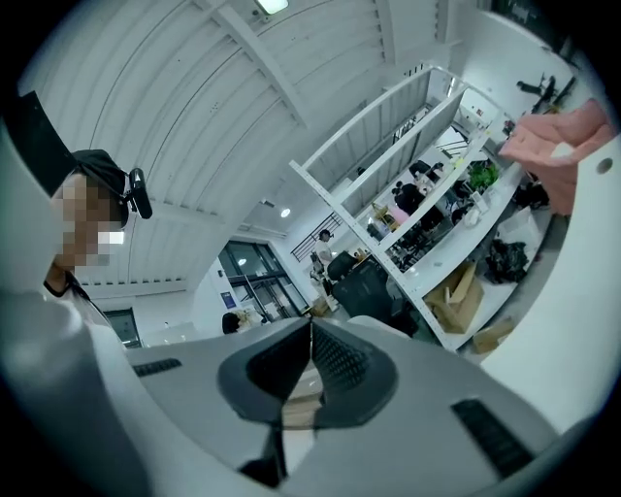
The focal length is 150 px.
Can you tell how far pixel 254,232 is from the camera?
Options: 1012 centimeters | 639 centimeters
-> 639 centimeters
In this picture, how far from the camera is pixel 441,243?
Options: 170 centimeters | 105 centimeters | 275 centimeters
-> 105 centimeters
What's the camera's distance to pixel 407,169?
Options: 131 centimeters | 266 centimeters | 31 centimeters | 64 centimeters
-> 131 centimeters
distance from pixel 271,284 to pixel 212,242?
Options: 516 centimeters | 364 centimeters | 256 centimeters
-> 364 centimeters
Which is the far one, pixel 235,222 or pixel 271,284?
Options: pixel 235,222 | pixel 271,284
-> pixel 271,284
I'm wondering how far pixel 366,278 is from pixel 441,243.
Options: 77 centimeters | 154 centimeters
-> 77 centimeters
